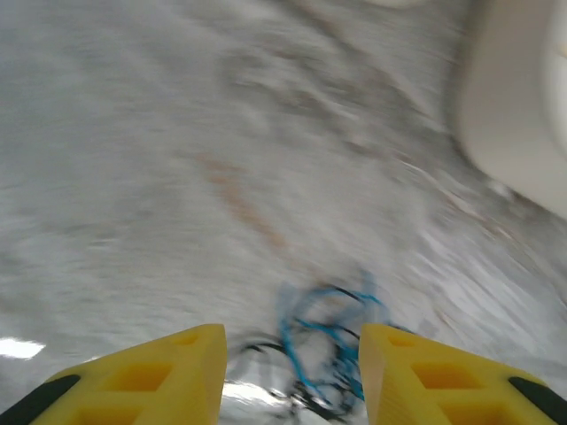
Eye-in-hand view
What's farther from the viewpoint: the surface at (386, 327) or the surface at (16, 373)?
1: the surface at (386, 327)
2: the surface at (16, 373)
2
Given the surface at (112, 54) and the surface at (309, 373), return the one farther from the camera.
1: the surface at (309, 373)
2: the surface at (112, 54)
1
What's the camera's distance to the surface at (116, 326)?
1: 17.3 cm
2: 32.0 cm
1
